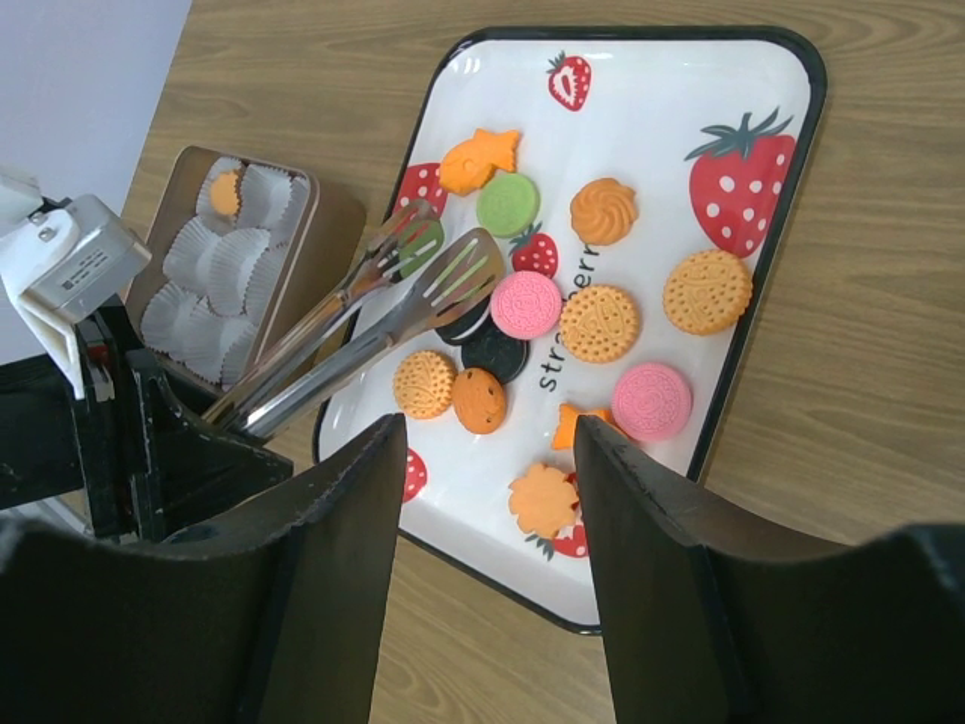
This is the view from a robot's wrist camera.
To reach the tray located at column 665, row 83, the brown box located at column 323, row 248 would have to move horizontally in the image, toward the right.
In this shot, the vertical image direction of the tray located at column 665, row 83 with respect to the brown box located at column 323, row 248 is up.
